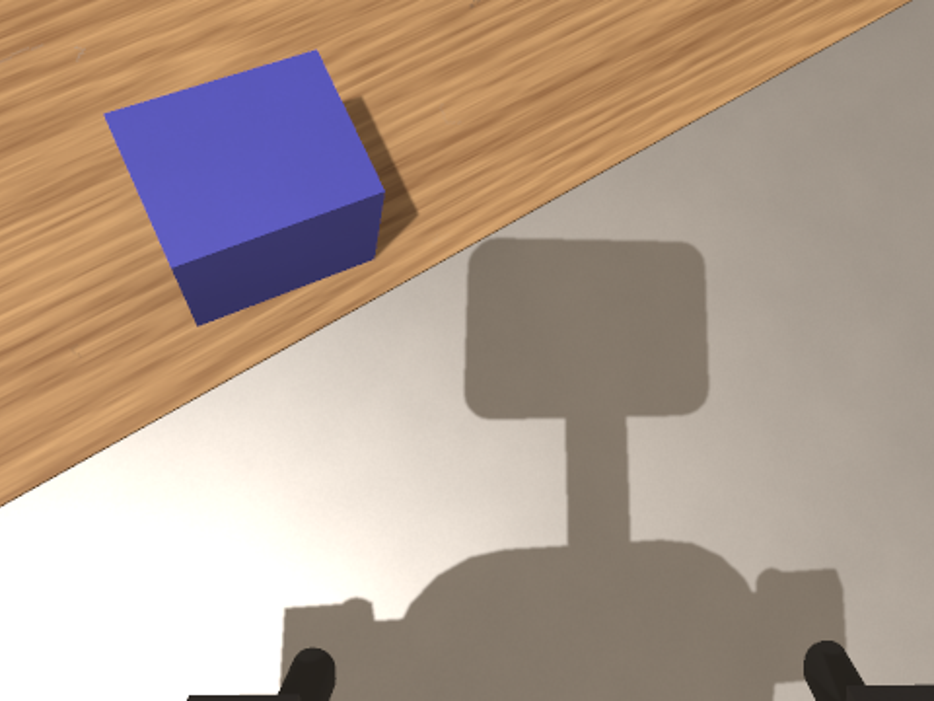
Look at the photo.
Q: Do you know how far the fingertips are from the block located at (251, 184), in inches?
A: 4.4 inches
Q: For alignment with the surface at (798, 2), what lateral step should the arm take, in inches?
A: 2.8 inches right
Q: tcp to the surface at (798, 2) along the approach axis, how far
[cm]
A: 13.3 centimeters
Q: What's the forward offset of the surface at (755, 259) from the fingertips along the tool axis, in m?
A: 0.094 meters
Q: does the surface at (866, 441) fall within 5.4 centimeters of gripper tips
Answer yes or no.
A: no
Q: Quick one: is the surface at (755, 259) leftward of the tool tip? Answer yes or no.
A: no
